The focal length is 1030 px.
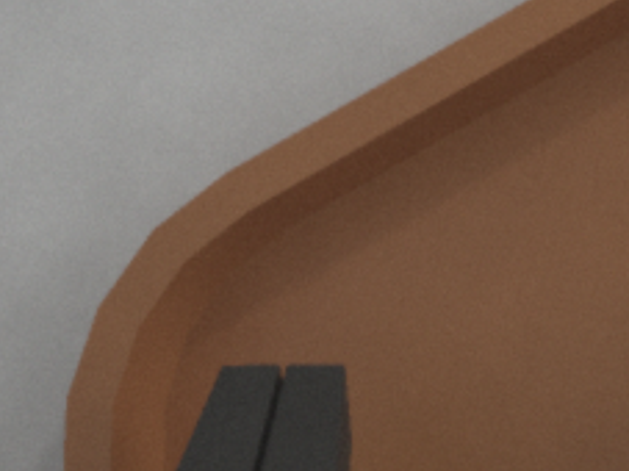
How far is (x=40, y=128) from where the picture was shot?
191 mm

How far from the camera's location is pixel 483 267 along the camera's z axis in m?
0.164

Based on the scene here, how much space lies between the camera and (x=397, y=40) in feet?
0.579

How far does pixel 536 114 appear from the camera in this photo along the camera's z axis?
0.166 meters

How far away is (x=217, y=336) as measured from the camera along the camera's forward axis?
0.174m

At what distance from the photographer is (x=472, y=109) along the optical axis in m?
0.162
